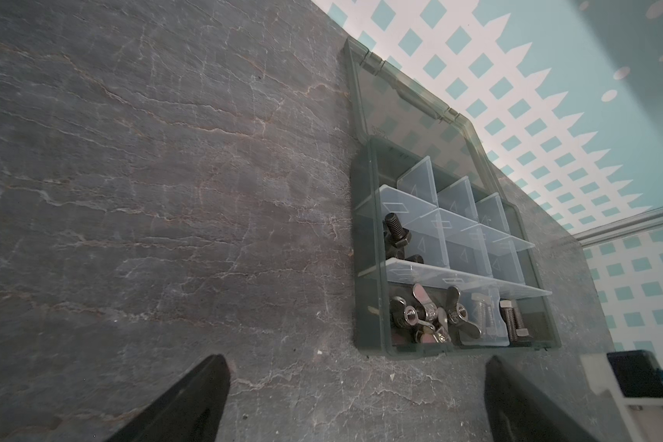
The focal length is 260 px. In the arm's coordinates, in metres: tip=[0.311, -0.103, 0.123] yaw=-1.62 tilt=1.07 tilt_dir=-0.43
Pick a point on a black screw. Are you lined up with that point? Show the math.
Black screw: at (396, 233)
Where the gripper would land if lowered vertically: (256, 372)
Gap right in the picture ≈ 0.120 m
Gap up in the picture ≈ 0.121 m
Picture right, in the arm's axes = (cos(yaw), sin(yaw)) = (cos(-1.62), sin(-1.62)) = (-0.049, -0.999)
Picture up, in the arm's axes = (-sin(yaw), cos(yaw)) = (0.999, -0.049)
Move = gap right × picture right + gap up × picture up = 0.120 × (-0.049, -0.999) + 0.121 × (0.999, -0.049) = (0.115, -0.126) m
Goal = tip + move = (0.311, -0.103) + (0.115, -0.126) = (0.426, -0.229) m
Distance to move = √(0.115² + (-0.126)²) = 0.171 m
Lined up (within 0.02 m)? 0.171 ≥ 0.02, so no
